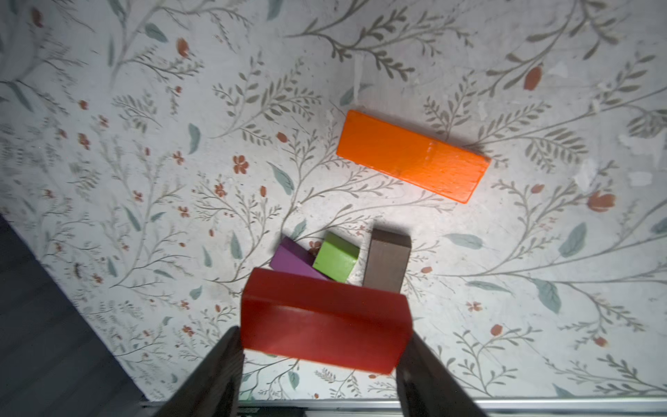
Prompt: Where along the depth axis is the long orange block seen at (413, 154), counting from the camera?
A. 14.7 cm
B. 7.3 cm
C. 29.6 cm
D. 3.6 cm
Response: A. 14.7 cm

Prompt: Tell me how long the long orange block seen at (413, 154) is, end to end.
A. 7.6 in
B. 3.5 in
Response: B. 3.5 in

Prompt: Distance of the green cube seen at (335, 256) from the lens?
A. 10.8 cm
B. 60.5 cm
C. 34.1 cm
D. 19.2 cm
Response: D. 19.2 cm

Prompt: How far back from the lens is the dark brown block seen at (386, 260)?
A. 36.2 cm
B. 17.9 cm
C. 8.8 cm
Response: B. 17.9 cm

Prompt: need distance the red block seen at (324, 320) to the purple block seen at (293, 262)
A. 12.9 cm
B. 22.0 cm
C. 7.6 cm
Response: A. 12.9 cm

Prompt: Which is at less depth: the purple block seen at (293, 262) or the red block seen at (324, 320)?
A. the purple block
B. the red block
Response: B. the red block

